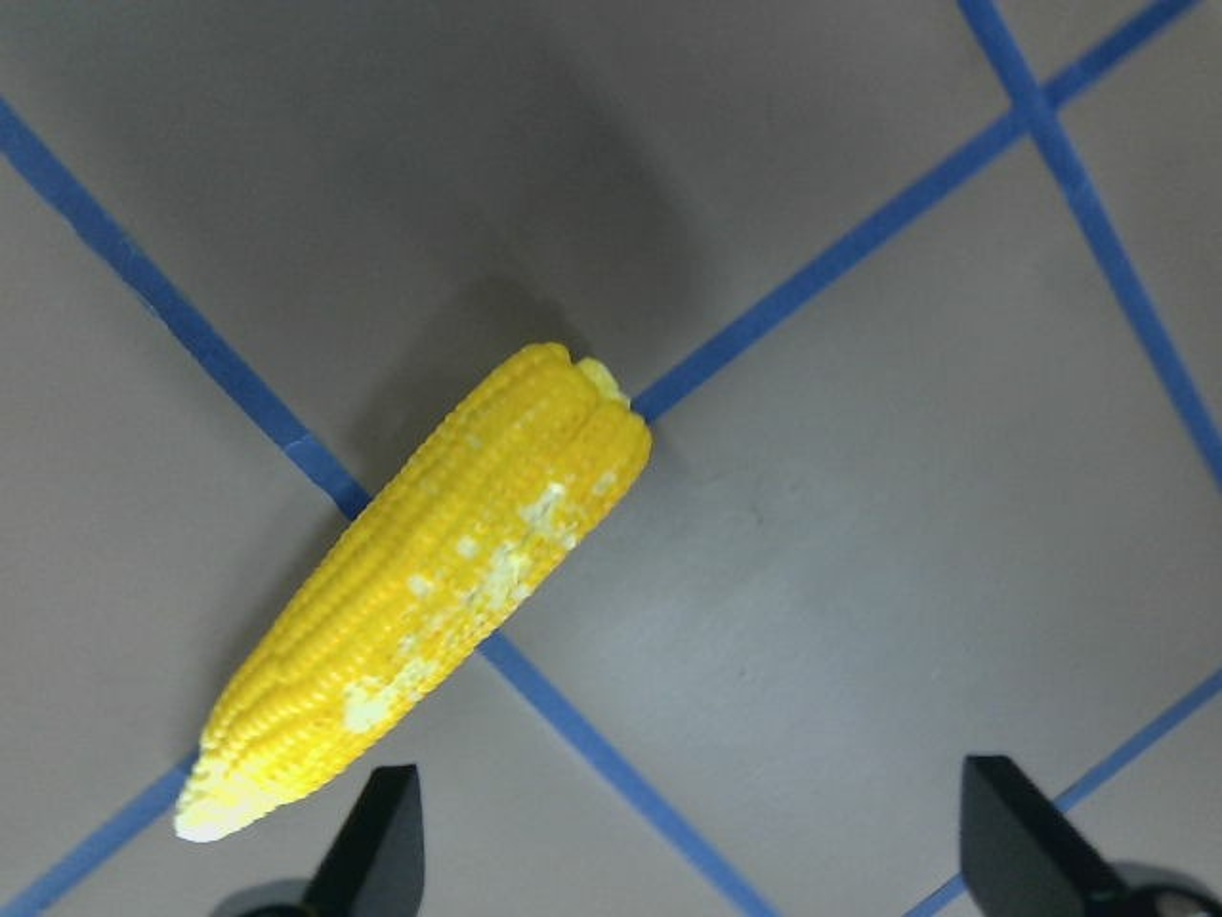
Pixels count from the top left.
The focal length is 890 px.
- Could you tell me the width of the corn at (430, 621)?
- 48 mm
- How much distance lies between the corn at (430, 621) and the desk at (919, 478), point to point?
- 165 mm
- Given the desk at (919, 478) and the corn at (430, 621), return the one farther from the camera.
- the desk
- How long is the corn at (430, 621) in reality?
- 183 mm
